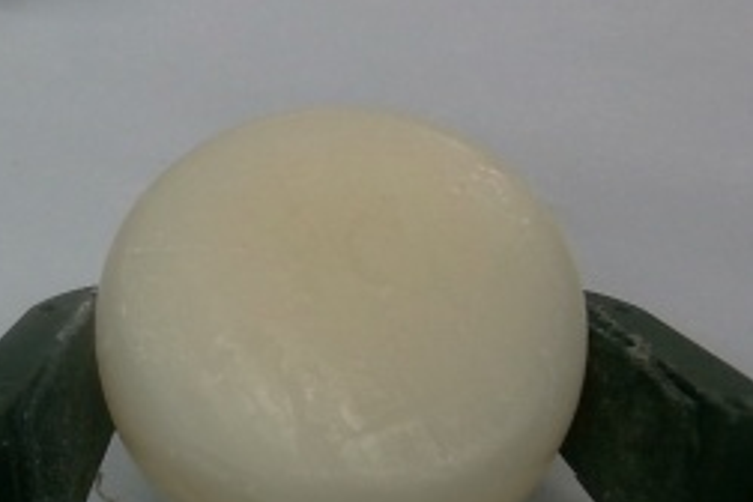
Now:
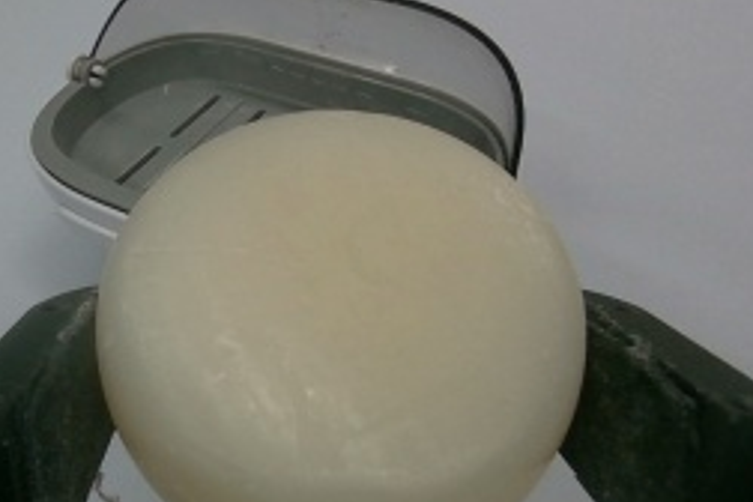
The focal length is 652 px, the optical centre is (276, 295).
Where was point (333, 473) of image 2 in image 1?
moved
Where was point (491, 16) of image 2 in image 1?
out of view
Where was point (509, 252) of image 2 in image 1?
moved
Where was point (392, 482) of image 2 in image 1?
moved
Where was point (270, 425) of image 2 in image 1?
moved
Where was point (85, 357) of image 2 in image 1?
on the gripper
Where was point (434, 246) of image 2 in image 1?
moved
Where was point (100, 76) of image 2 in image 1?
out of view
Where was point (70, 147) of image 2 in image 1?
out of view
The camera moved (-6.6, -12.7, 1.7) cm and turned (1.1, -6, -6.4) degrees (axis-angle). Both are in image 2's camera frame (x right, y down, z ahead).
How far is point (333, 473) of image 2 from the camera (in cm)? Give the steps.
In image 1: it moved, so can't triangulate
Depth: about 6.9 cm
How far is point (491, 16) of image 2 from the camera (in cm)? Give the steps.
In image 1: out of view, so can't triangulate
Depth: about 24.3 cm
